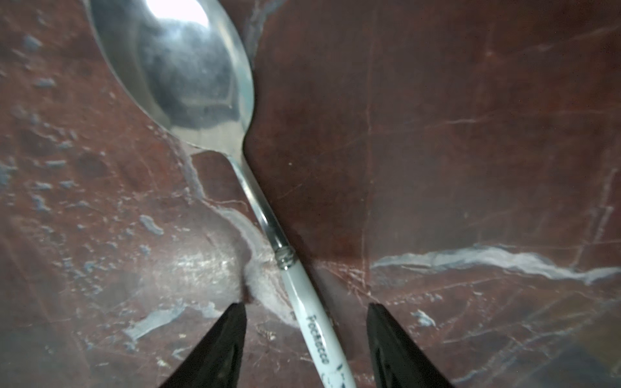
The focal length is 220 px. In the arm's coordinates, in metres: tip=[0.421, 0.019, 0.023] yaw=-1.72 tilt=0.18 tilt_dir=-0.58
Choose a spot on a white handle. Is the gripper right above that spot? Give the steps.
White handle: pixel (313, 317)
Going straight down, the gripper lands at: (306, 315)
Offset right in the picture ~ 0.002 m
Offset up in the picture ~ 0.000 m
Picture right, in the arm's axes = (cos(yaw), sin(yaw)) = (cos(-1.72), sin(-1.72)) = (-0.149, -0.989)
Picture up, in the arm's axes = (-sin(yaw), cos(yaw)) = (0.989, -0.149)
Move = offset right * picture right + offset up * picture up = 0.002 * (-0.149, -0.989) + 0.000 * (0.989, -0.149) = (0.000, -0.002) m
Goal = tip + move = (0.421, 0.019) + (0.000, -0.002) = (0.421, 0.017) m
Length of the move = sqrt(0.000**2 + (-0.002)**2) = 0.002 m
Lined up (within 0.02 m)? 0.002 < 0.02, so yes
